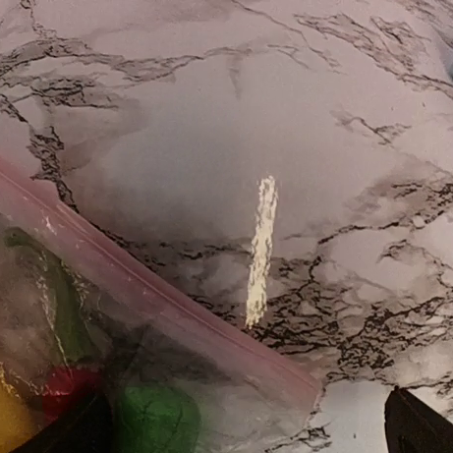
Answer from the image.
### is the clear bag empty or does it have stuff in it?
it has stuff in it

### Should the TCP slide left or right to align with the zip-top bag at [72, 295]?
left

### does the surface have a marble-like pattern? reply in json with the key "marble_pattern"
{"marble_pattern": true}

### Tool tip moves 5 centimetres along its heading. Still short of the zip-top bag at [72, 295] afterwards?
nope

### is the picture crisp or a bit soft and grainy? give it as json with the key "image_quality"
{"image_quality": "a bit soft and grainy"}

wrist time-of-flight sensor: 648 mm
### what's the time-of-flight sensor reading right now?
648 mm

